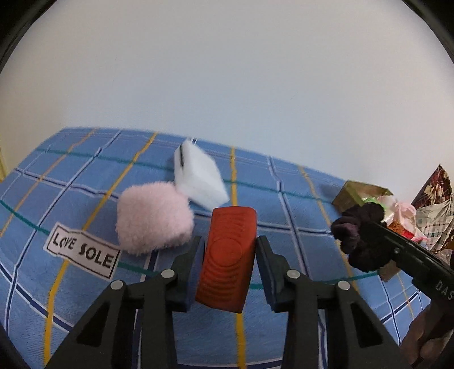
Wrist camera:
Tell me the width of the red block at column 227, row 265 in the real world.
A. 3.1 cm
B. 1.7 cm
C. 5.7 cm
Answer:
A. 3.1 cm
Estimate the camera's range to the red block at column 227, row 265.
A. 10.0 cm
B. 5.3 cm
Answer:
A. 10.0 cm
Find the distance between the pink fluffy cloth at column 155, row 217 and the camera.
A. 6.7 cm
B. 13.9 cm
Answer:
B. 13.9 cm
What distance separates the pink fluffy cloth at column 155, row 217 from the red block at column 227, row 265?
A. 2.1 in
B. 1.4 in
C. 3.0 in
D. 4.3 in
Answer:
C. 3.0 in
